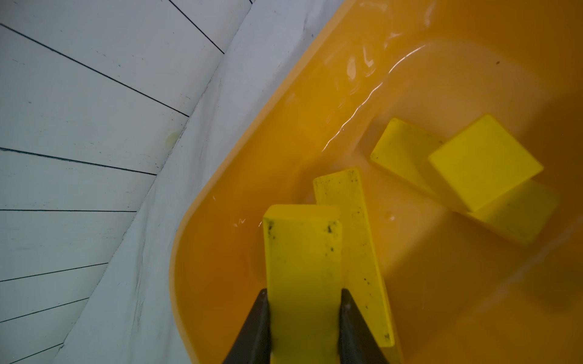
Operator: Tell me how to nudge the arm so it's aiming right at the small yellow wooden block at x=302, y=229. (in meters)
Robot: right: 0.00 m, then up: 0.04 m
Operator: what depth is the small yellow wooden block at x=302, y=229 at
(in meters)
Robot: roughly 0.07 m
